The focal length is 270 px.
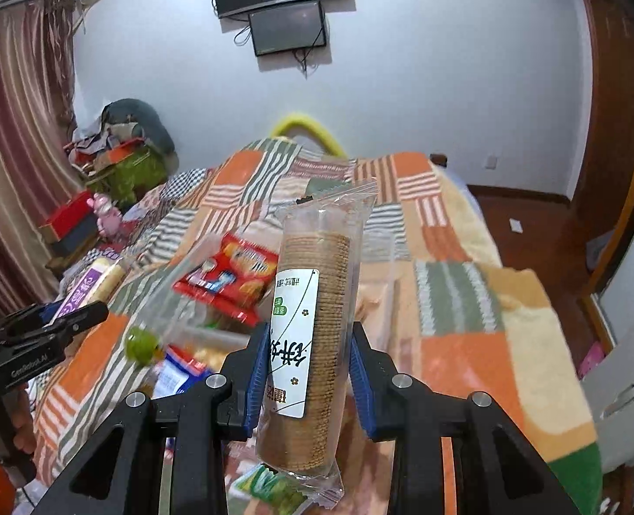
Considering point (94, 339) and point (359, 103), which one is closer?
point (94, 339)

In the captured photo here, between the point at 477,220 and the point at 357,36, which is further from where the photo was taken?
the point at 357,36

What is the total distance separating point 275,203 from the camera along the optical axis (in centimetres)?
62.3

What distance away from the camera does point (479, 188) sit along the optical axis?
156.9cm

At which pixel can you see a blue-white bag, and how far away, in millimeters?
(178, 375), 188 millimeters

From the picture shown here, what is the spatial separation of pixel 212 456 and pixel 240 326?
0.691 ft

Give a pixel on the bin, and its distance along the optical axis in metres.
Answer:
[174, 299], 0.283 metres

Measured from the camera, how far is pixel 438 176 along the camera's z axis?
0.603 m

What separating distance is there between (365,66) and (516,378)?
1.551 meters

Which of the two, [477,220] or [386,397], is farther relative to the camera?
[477,220]

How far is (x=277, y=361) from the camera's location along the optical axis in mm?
96

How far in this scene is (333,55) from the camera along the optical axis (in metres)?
1.176

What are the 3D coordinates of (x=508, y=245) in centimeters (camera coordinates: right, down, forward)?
(104.1, -7.4, 119.4)

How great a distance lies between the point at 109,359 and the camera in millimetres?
293

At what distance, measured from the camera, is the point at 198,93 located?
1.342m

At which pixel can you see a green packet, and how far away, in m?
(272,493), 0.132 m

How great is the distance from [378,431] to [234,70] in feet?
5.673

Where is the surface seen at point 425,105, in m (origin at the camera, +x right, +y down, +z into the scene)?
(0.641, -0.887, 1.304)

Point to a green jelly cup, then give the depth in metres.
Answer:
(141,351), 0.278 metres

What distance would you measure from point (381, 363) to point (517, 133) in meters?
1.962

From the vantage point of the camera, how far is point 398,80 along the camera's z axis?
1230mm
